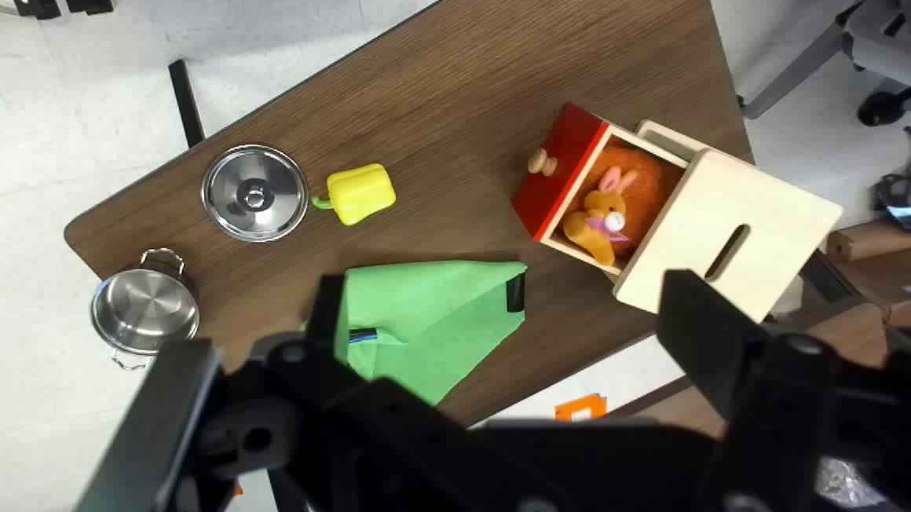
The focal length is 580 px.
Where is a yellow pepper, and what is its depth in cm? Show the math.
Pixel: (361, 194)
Endpoints: (324, 208), (388, 176)
Size in the image = sqrt((388 - 324)^2 + (208 - 176)^2) = 72 px
True size: about 7.2 cm
Depth = focal length * true size / size in the image = 580 * 7.2 / 72 = 58.0 cm
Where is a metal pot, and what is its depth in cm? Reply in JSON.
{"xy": [145, 311], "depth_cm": 58.9}
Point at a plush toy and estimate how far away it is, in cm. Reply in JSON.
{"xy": [601, 217], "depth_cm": 45.3}
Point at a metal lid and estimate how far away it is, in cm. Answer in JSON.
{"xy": [255, 194], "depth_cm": 55.9}
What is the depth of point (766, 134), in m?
1.336
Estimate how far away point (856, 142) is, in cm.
136.1
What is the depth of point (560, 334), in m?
0.657
